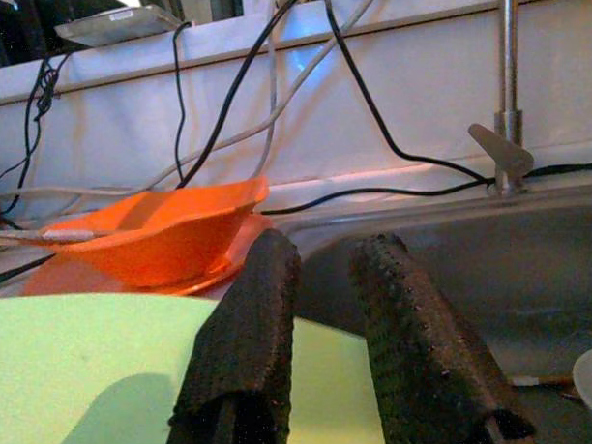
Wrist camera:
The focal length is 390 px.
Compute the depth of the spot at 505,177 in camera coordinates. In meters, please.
It's roughly 0.415 meters from the lens.
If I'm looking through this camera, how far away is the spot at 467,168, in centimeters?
Looks like 44.8 centimeters.
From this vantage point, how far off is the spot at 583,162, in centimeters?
Roughly 45.1 centimeters from the viewpoint.
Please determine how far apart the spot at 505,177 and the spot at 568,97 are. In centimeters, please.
Looks like 13.9 centimeters.
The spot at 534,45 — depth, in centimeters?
Approximately 43.3 centimeters.
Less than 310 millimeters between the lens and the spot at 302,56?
no
